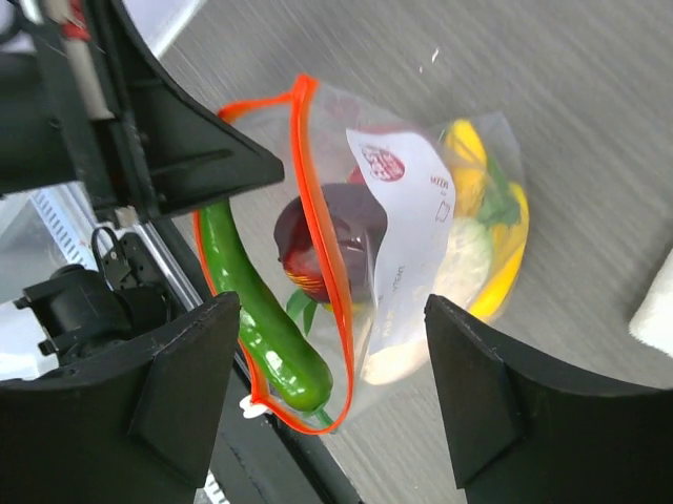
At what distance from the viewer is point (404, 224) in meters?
0.204

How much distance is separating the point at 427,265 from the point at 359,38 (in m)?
0.287

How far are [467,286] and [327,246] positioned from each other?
0.413 ft

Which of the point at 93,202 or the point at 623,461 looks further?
the point at 93,202

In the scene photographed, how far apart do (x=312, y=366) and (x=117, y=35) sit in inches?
7.21

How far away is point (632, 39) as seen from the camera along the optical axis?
0.329m

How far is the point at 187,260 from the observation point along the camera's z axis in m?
0.492

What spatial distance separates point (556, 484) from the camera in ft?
0.217

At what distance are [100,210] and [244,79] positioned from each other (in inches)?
12.98

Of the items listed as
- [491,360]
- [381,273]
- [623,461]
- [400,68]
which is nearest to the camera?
[623,461]

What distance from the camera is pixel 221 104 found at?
0.464 metres

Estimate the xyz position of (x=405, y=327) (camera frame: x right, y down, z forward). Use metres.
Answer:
(0.038, 0.042, 0.231)

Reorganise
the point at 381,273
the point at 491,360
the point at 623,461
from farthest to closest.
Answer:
1. the point at 381,273
2. the point at 491,360
3. the point at 623,461

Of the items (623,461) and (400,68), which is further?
(400,68)

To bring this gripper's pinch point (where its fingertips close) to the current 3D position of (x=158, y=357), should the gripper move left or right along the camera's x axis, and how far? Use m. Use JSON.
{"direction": "left", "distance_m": 0.034}

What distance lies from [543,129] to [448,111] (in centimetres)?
8.3

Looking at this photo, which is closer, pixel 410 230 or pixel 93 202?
pixel 93 202

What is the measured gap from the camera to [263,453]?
45.7cm

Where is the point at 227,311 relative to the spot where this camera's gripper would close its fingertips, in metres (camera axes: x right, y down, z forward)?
(-0.034, 0.002, -0.014)

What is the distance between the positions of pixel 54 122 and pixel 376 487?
0.415m

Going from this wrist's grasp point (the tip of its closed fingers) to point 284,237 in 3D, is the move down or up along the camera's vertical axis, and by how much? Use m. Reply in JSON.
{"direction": "up", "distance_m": 0.026}

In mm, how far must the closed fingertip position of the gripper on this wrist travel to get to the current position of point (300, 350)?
93

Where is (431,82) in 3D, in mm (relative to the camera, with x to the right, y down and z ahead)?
(88, -159, 384)

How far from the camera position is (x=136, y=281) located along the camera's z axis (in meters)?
0.501

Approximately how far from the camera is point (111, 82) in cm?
16.5

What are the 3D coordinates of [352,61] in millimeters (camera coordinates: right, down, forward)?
(15, -190, 410)

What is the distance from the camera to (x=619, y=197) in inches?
13.21
